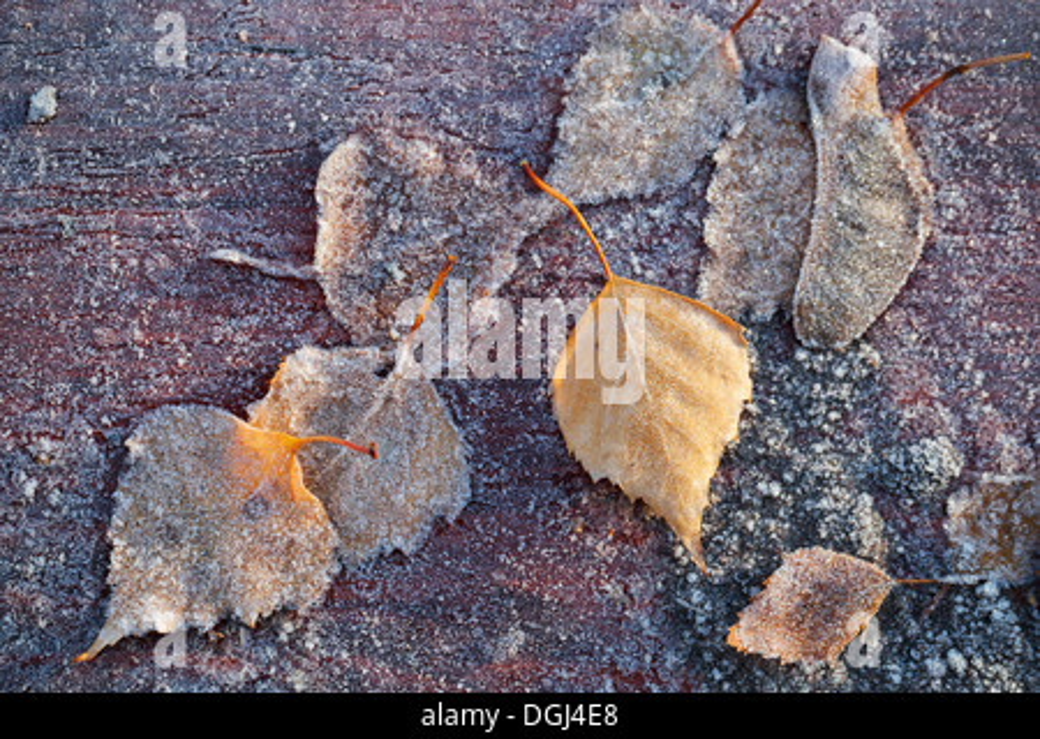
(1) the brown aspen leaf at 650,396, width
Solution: about 2.6 cm
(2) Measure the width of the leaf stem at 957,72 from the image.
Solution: about 0.1 cm
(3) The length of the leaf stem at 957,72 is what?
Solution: about 2.0 cm
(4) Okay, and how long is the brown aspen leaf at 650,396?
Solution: about 5.9 cm
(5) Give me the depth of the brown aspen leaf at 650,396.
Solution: about 16.7 cm
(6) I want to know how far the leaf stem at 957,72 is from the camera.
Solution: about 17.5 cm
